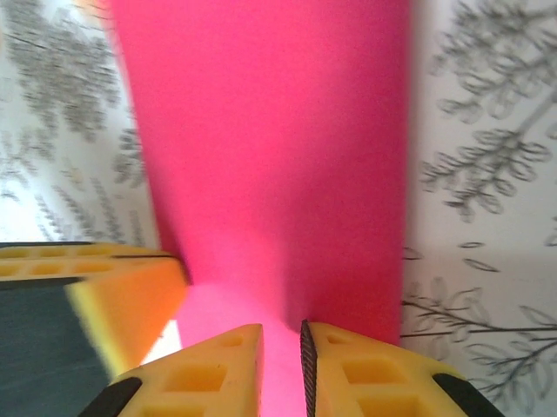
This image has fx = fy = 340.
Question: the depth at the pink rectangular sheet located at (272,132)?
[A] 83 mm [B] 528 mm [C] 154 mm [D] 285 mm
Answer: [A]

